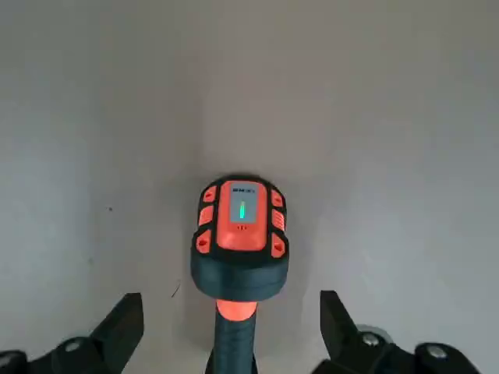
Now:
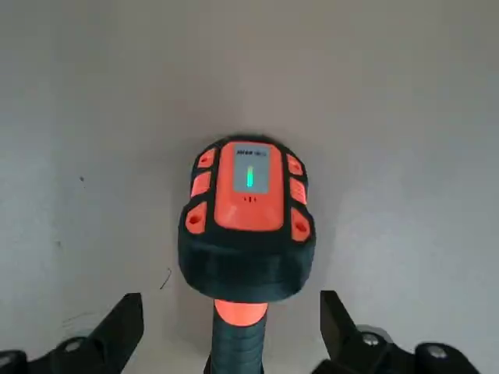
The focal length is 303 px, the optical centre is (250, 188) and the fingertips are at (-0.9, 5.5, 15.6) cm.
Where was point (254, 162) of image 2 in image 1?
[245, 198]
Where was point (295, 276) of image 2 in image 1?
[275, 282]
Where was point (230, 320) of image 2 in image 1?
[229, 316]
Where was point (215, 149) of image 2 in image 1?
[216, 186]
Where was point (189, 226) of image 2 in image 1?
[198, 247]
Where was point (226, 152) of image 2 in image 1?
[224, 189]
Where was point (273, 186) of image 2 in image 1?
[259, 217]
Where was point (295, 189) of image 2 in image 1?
[275, 219]
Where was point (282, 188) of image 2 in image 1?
[266, 218]
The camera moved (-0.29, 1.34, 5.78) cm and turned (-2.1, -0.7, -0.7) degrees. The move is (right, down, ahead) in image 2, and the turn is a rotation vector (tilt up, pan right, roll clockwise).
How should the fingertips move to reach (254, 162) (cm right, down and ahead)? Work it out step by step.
Match in image 1: (245, 198)
Lens distortion: small
With the camera's turn undone = (245, 198) rotated by (2.1, 0.7, 0.7) degrees = (249, 187)
Parallax in y = 187 − 162 = 25 px
Pixels from centre = 187 − 188 = -1 px
Depth = (focal length × move down − pixels from centre × move ahead) / parallax = (303 × 1.34 − (-1) × 5.78) / 25 = (406.02 − (-5.78)) / 25 = 411.8 / 25 = 16.5 cm
Right of the camera = (x − centre x) × depth / focal length = (254 − 250) × 16.5 / 303 = 0.2 cm
Down from the camera = (y − centre y) × depth / focal length = (162 − 188) × 16.5 / 303 = -1.4 cm
Offset = (right, down, depth) − fingertips = (0.2, -1.4, 16.5) − (-0.9, 5.5, 15.6) = (1.1, -6.9, 0.9) cm
Between the fingers? no
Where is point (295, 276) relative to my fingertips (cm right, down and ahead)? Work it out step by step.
Match in image 1: (275, 282)
Lens distortion: small
With the camera's turn undone = (275, 282) rotated by (2.1, 0.7, 0.7) degrees = (277, 270)
Parallax in x = 277 − 295 = -18 px
Pixels from centre = 277 − 250 = 27 px
Depth = (focal length × move right − pixels from centre × move ahead) / parallax = (303 × (-0.29) − 27 × 5.78) / (-18) = (-87.87 − 156.06) / (-18) = -243.93 / (-18) = 13.6 cm
Right of the camera = (x − centre x) × depth / focal length = (295 − 250) × 13.6 / 303 = 2.0 cm
Down from the camera = (y − centre y) × depth / focal length = (276 − 188) × 13.6 / 303 = 3.9 cm
Offset = (right, down, depth) − fingertips = (2.0, 3.9, 13.6) − (-0.9, 5.5, 15.6) = (2.9, -1.6, -2.0) cm
Between the fingers? maybe
